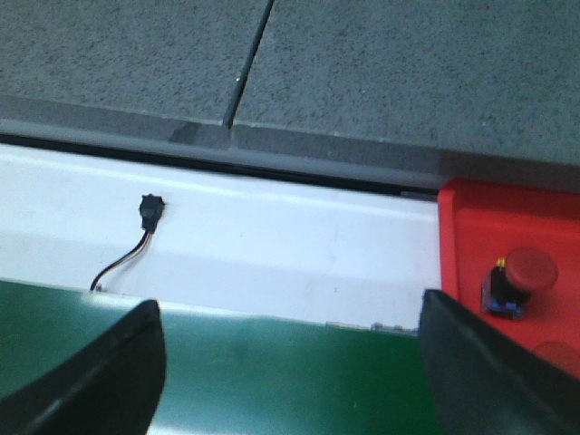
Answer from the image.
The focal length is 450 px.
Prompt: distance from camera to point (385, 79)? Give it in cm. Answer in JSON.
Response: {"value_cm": 43.7}

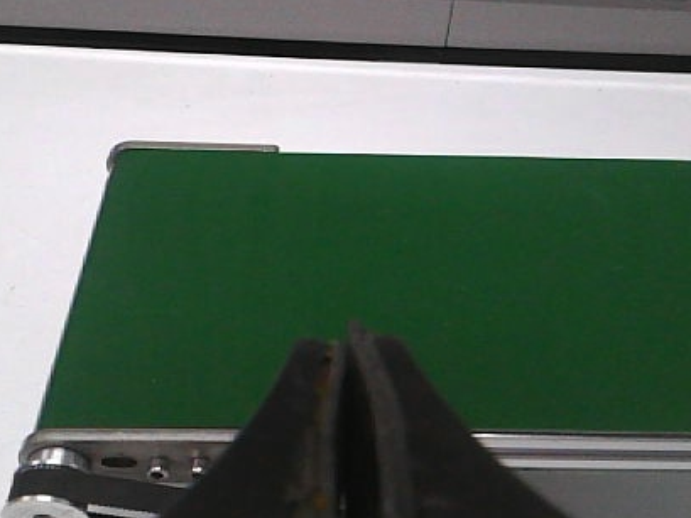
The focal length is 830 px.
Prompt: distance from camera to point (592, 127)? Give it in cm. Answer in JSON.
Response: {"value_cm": 53.0}

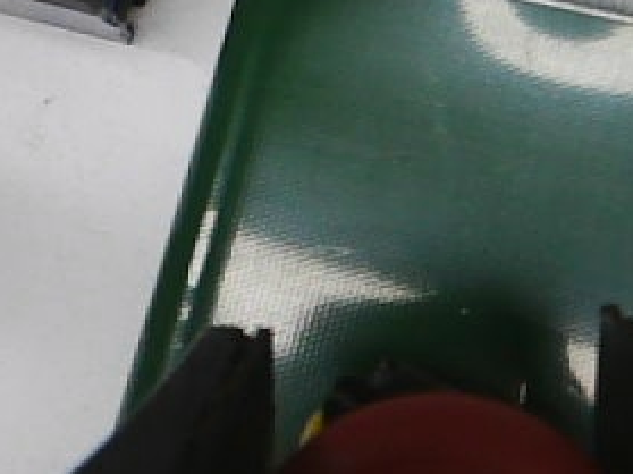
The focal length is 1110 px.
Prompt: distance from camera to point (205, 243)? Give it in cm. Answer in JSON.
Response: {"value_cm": 18.6}

